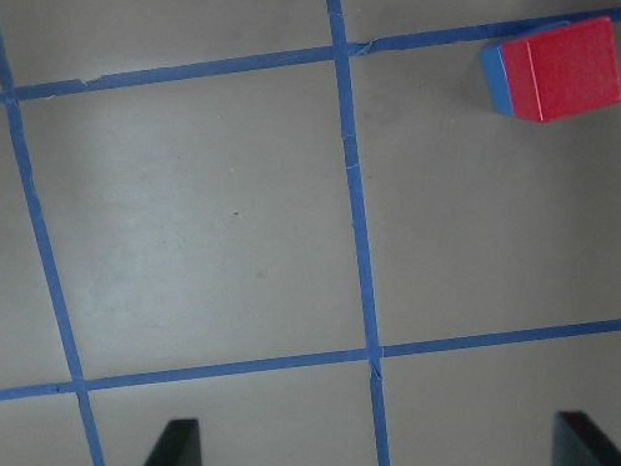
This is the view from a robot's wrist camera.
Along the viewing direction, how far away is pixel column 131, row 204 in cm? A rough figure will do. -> Around 45 centimeters.
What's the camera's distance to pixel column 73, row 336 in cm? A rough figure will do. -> Around 48 centimeters.
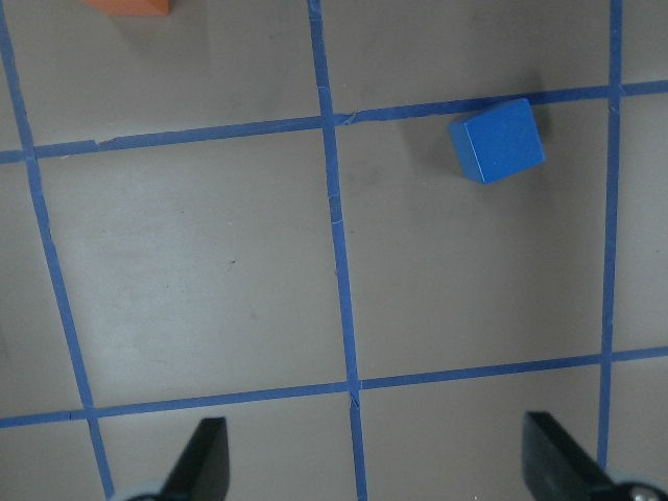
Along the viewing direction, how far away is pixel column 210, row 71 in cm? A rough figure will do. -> Around 38 centimeters.
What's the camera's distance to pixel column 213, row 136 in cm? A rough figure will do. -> Around 39 centimeters.
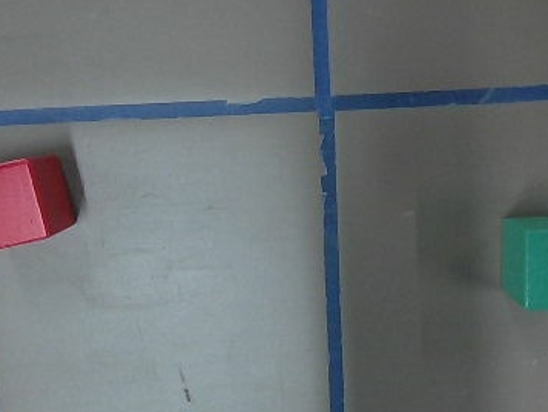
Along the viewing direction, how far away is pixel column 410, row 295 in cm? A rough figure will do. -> Around 47 centimeters.
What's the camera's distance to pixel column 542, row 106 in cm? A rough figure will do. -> Around 46 centimeters.
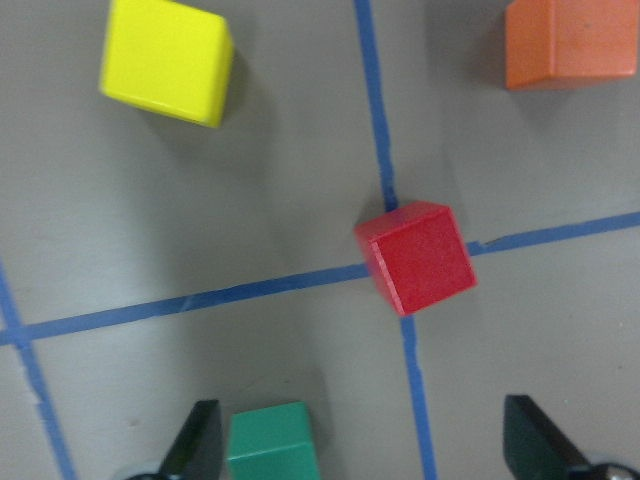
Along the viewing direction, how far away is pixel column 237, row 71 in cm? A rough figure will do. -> Around 30 centimeters.
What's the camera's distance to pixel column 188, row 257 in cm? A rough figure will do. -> Around 32 centimeters.
